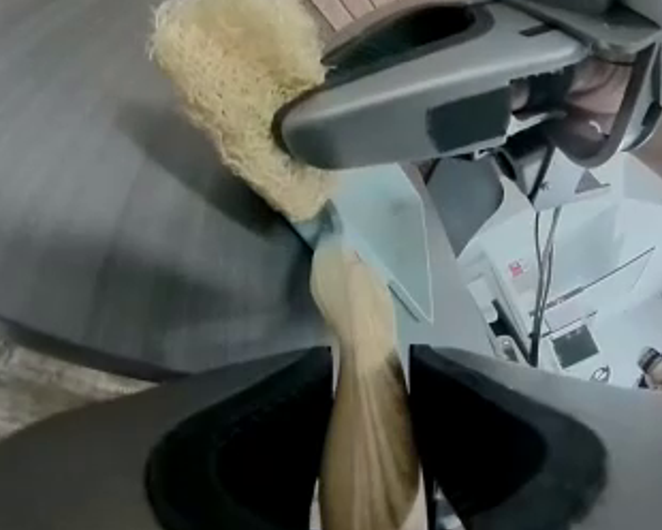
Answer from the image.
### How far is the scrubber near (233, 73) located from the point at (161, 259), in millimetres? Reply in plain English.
A string stretched from the scrubber near (233, 73) to the point at (161, 259) would measure 77mm.

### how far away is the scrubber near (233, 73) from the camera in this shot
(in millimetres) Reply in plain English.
From the lens, the scrubber near (233, 73) is about 83mm away.

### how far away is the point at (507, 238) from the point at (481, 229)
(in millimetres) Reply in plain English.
As the crow flies, the point at (481, 229) to the point at (507, 238) is 150mm.

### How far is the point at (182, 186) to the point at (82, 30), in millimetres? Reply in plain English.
The vector from the point at (182, 186) to the point at (82, 30) has a length of 96mm.

